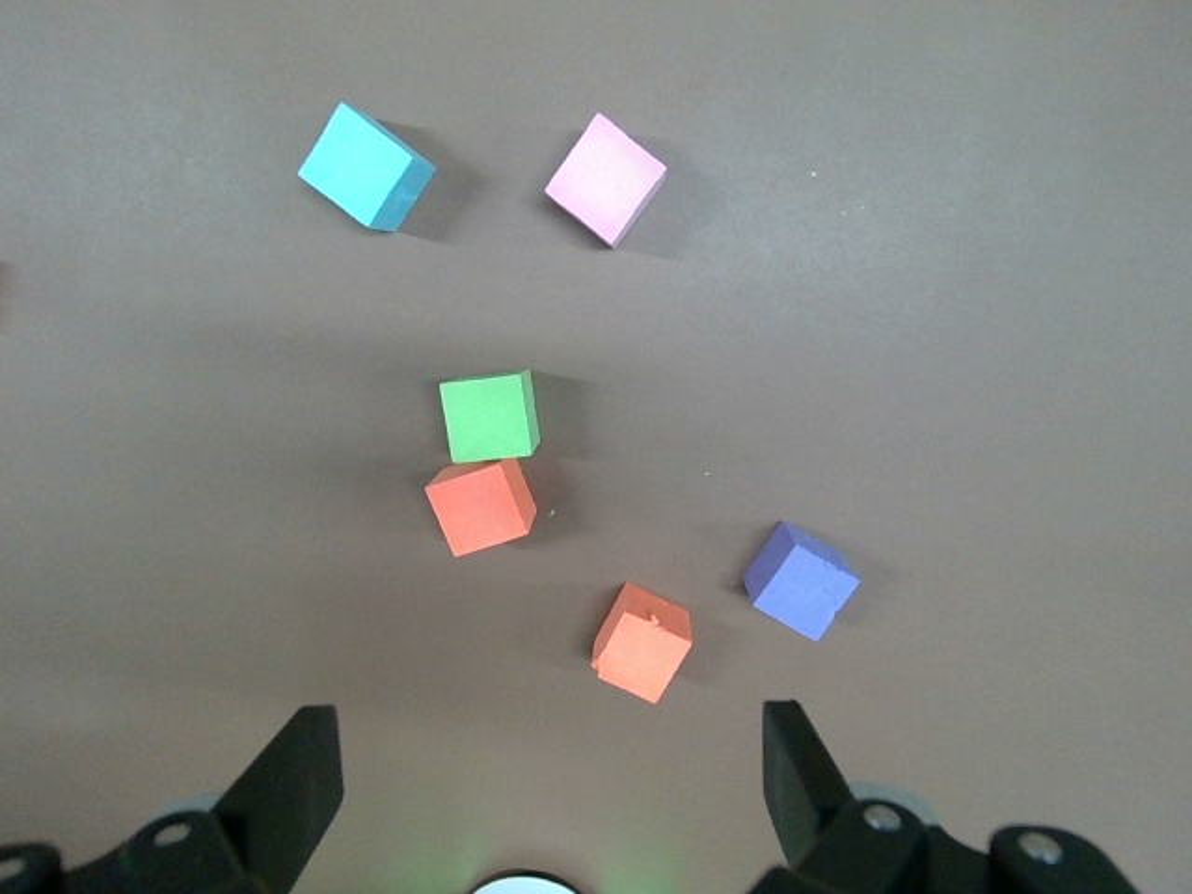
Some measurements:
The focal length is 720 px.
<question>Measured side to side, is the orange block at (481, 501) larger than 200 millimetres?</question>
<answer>no</answer>
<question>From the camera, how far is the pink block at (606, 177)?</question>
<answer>480 millimetres</answer>
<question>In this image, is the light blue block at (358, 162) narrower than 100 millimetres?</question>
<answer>yes</answer>
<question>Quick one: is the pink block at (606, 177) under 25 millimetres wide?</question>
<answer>no</answer>
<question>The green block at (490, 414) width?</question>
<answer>65 millimetres</answer>
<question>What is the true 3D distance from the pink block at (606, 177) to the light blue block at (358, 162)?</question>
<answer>169 millimetres</answer>
